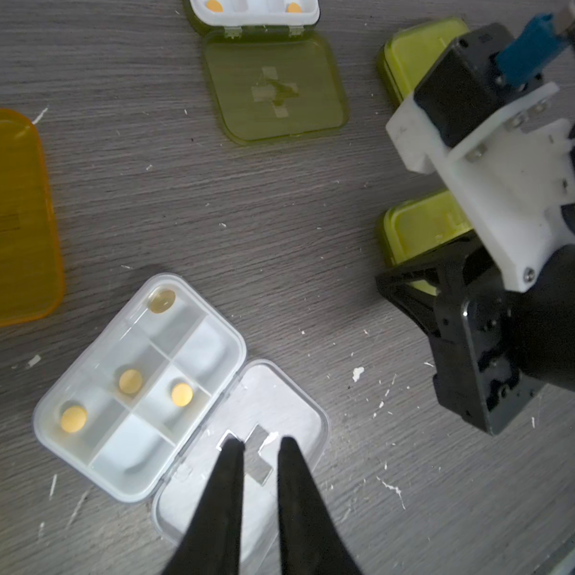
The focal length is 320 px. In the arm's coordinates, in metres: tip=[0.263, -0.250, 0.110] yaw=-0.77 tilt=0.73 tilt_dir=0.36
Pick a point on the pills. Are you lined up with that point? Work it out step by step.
Pills: at (181, 393)
Where the gripper would land if lowered vertically: (196, 404)
Gap right in the image ≈ -0.008 m
Gap up in the image ≈ 0.005 m
Image right, in the arm's axes = (cos(yaw), sin(yaw)) = (cos(-0.77), sin(-0.77)) = (0.718, -0.696)
Image up, in the arm's axes = (-sin(yaw), cos(yaw)) = (0.696, 0.718)
Move = gap right × image right + gap up × image up = -0.008 × (0.718, -0.696) + 0.005 × (0.696, 0.718) = (-0.002, 0.009) m
Goal = tip + move = (0.263, -0.250) + (-0.002, 0.009) = (0.261, -0.241) m
Distance to move = √((-0.002)² + 0.009²) = 0.009 m
Lined up (within 0.02 m)? 0.009 < 0.02, so yes
